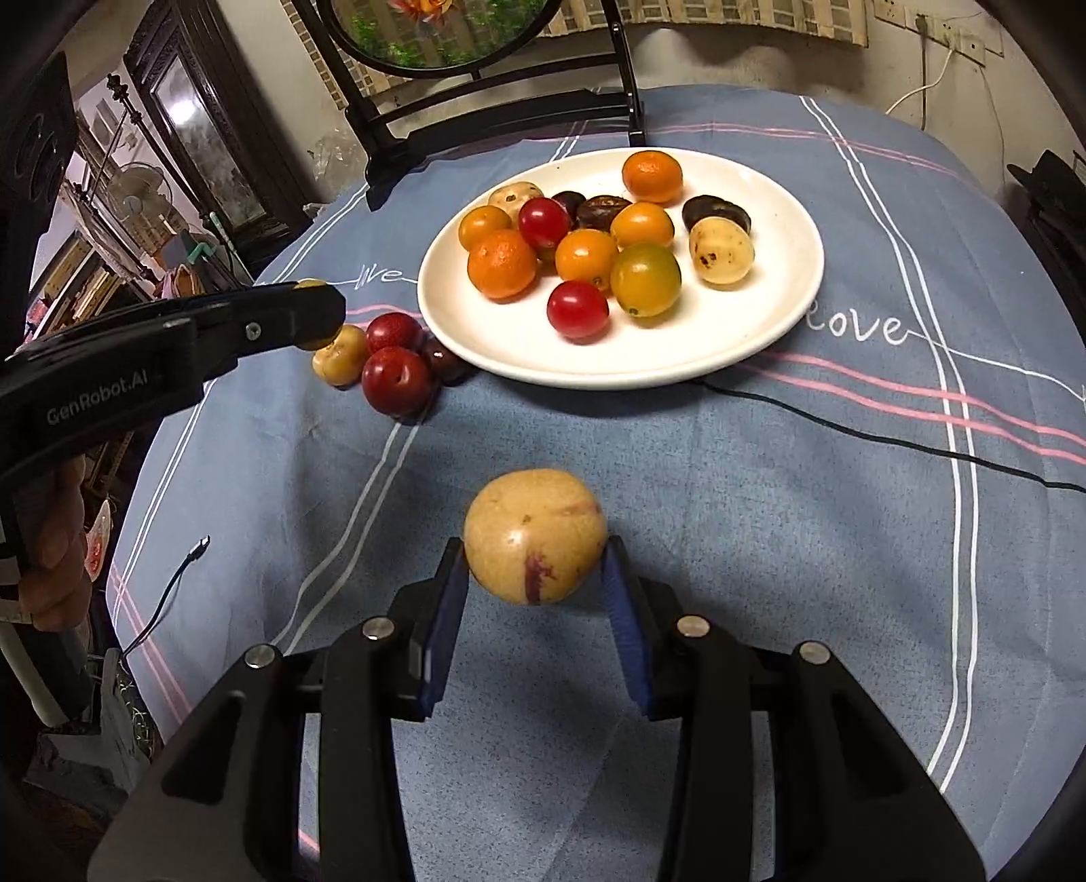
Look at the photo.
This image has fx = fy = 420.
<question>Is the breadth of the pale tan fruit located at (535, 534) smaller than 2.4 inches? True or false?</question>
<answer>true</answer>
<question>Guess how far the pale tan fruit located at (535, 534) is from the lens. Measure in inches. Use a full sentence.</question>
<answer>The distance from the camera to the pale tan fruit located at (535, 534) is 4.0 inches.</answer>
